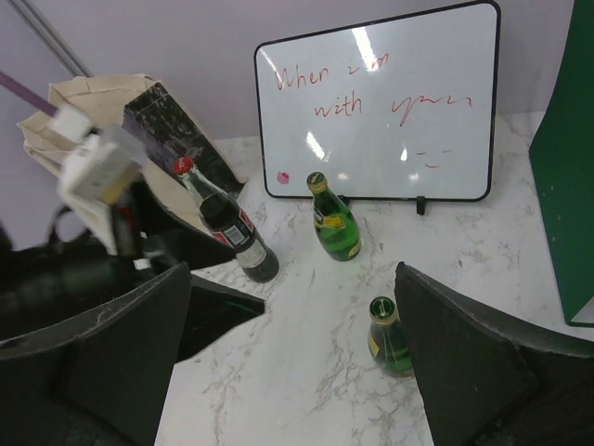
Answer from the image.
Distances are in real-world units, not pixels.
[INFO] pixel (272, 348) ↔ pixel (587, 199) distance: 18.4 in
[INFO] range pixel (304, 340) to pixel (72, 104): 27.7 in
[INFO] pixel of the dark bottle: (237, 237)
